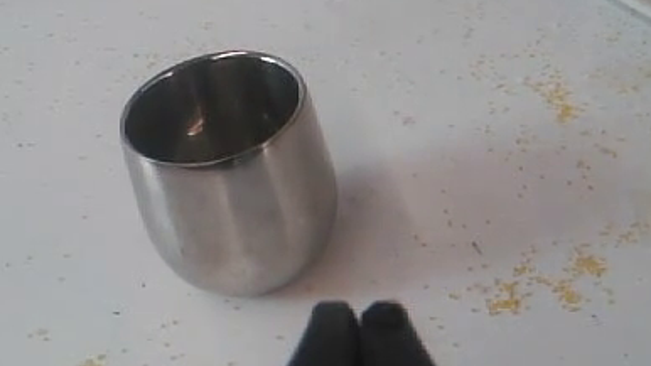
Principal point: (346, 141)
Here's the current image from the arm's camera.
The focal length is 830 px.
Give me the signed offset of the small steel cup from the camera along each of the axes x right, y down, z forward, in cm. (-3.8, 0.9, 26.9)
